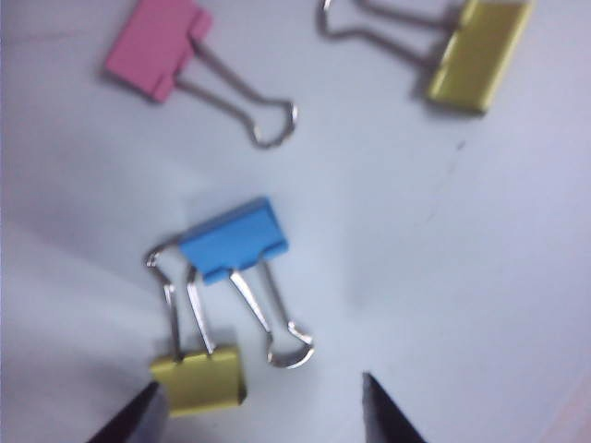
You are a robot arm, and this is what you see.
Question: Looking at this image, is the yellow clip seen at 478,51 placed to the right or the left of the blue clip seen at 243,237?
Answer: Right

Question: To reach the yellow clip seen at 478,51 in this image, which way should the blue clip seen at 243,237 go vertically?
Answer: Up

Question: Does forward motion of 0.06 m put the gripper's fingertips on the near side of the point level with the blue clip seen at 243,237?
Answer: No

